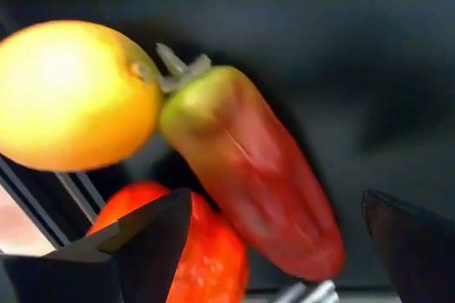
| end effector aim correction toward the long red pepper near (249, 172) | 1.2 cm to the left, then 1.0 cm up |
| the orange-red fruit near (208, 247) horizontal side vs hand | Left |
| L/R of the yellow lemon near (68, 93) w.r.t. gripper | Left |
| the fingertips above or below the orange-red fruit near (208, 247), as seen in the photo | Above |
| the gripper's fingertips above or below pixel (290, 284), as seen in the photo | Above |
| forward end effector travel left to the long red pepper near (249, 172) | 0.7 cm |
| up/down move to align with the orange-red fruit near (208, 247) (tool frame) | 3.0 cm down |
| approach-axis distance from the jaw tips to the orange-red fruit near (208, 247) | 0.9 cm |
